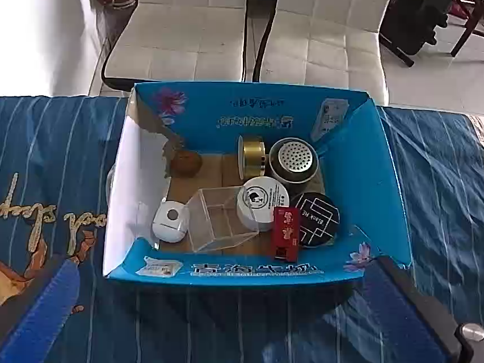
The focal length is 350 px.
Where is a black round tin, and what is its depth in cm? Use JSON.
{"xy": [317, 219], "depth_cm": 45.1}
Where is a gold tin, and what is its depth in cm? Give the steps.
Location: (252, 154)
Edges: (251, 137), (251, 178)
Span in the image = 178 - 137 = 41 px
True span ≈ 5.5 cm
Depth = focal length * true span / span in the image = 350 * 5.5 / 41 = 47.0 cm
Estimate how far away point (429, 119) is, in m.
0.581
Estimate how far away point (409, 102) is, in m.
1.564
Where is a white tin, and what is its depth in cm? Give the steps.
Location: (263, 202)
Edges: (242, 224), (276, 181)
Span in the image = sqrt((276 - 242)^2 + (224 - 181)^2) = 55 px
True span ≈ 7.3 cm
Depth = focal length * true span / span in the image = 350 * 7.3 / 55 = 46.5 cm
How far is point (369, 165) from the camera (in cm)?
43.9
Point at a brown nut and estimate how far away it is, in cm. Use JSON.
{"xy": [186, 163], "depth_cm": 49.0}
